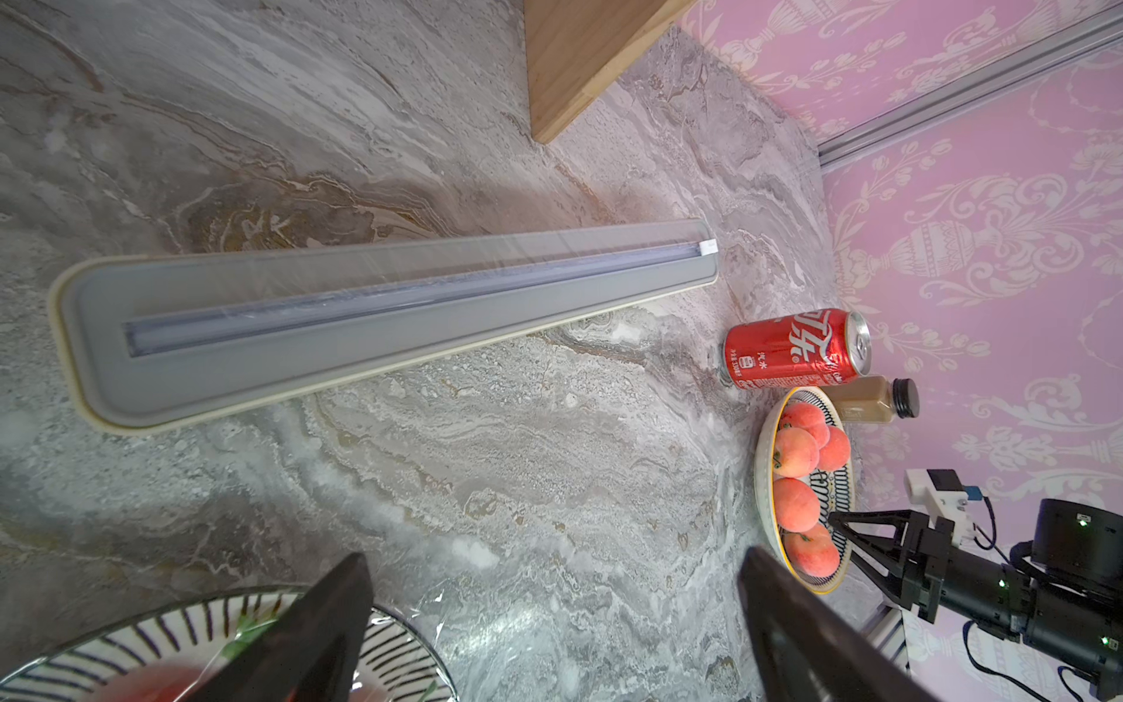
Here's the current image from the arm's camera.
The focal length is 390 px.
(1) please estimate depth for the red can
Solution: 36.0 centimeters
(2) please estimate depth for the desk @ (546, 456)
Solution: 27.5 centimeters
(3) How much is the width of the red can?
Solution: 6.1 centimeters
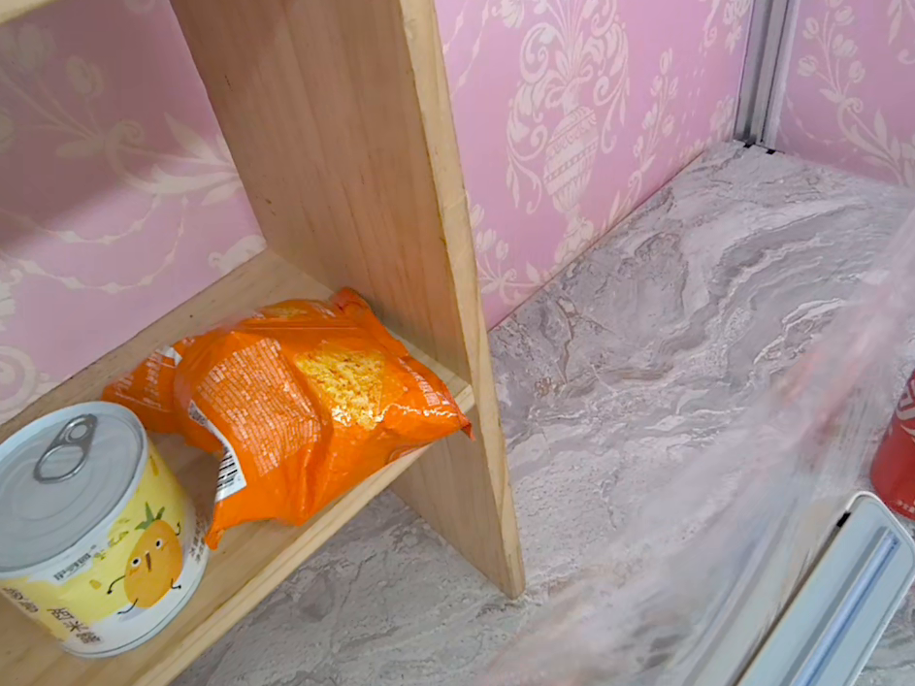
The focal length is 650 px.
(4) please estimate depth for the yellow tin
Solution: 23.3 centimeters
